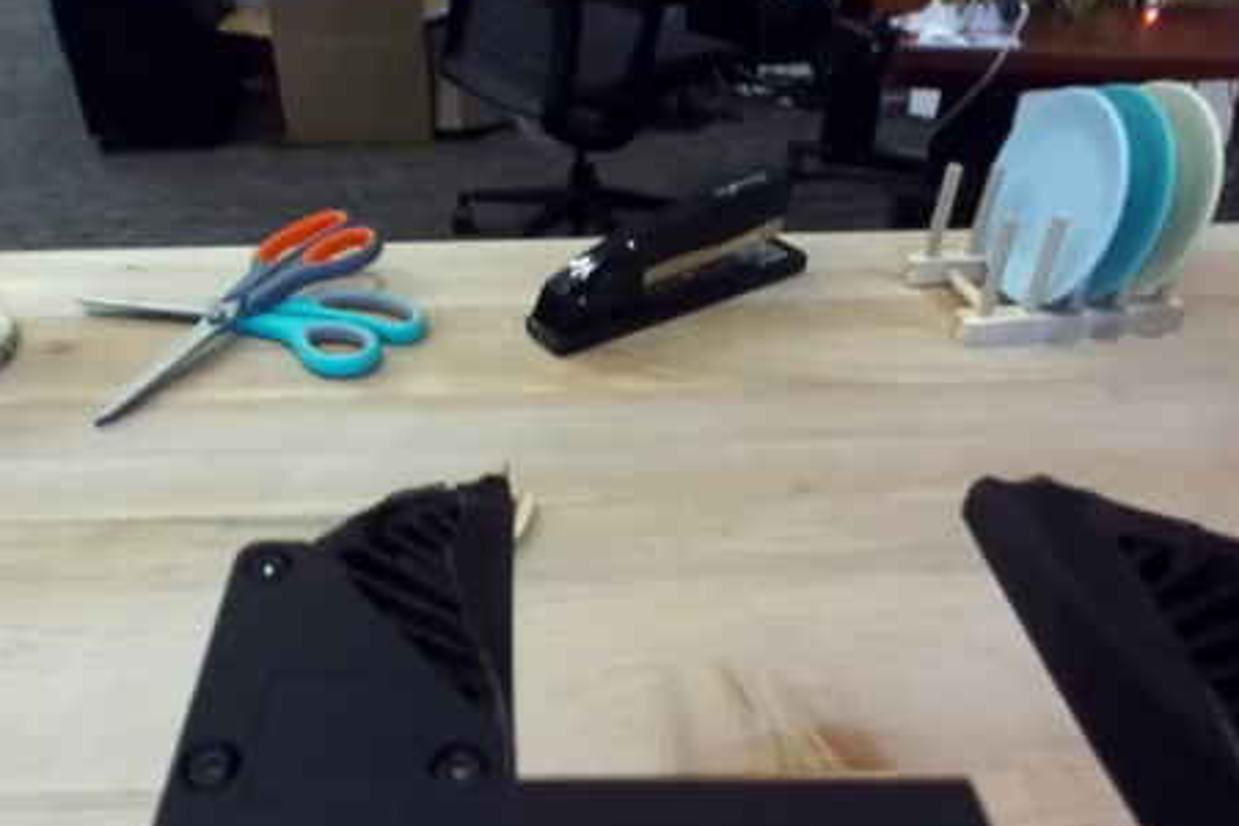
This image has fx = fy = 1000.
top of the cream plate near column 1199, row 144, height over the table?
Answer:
11.6 cm
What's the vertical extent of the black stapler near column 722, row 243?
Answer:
5.7 cm
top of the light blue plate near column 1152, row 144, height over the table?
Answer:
11.8 cm
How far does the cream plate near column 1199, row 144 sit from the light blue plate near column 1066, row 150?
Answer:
6.0 cm
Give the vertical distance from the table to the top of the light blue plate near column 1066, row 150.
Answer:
11.2 cm
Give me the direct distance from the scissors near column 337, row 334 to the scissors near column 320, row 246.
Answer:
6.8 cm
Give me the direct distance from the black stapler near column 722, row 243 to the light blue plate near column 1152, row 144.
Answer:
21.5 cm
